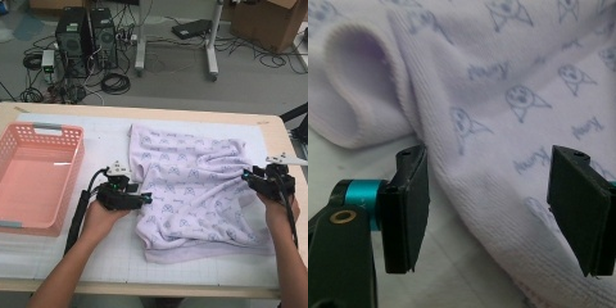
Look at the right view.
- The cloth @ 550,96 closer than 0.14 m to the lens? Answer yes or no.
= no
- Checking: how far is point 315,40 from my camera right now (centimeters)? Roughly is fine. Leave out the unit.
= 15
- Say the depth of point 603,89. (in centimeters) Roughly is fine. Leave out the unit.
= 20
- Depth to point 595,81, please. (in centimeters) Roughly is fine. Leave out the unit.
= 20
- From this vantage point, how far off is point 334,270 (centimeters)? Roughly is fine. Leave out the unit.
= 5
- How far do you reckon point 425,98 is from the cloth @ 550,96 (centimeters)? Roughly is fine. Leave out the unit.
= 10
